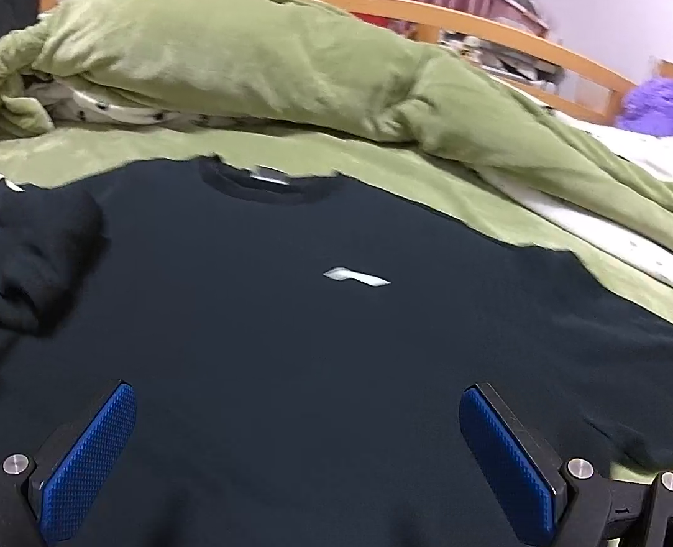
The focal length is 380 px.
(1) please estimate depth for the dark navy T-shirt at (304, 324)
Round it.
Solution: 11 in
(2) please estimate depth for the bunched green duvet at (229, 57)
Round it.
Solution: 19 in
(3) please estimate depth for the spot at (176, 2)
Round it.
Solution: 18 in
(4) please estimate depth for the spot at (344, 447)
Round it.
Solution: 8 in
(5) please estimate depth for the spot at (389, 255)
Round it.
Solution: 14 in
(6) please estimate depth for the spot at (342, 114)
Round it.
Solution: 21 in
